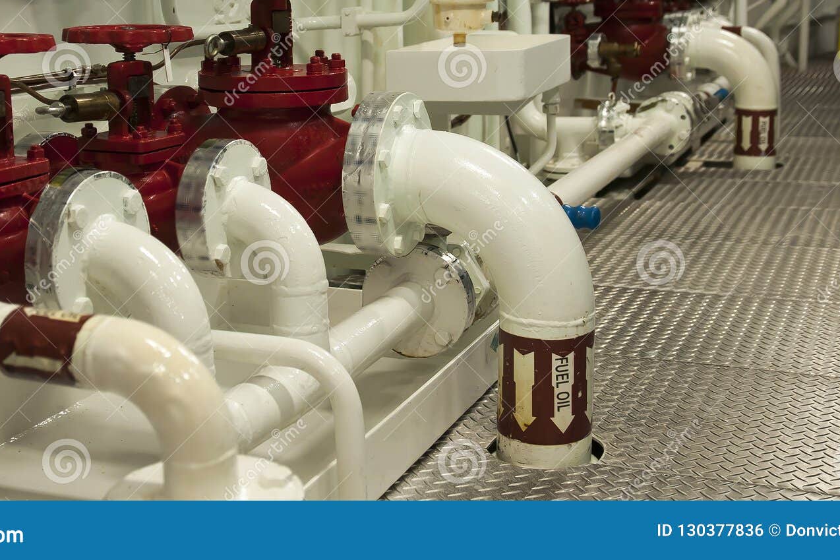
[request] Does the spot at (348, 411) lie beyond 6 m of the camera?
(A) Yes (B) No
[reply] (B) No
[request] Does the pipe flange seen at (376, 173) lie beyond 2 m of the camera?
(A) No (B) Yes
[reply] (B) Yes
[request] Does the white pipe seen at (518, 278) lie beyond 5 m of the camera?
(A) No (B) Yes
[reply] (A) No
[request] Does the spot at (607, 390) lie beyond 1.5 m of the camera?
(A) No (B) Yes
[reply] (B) Yes
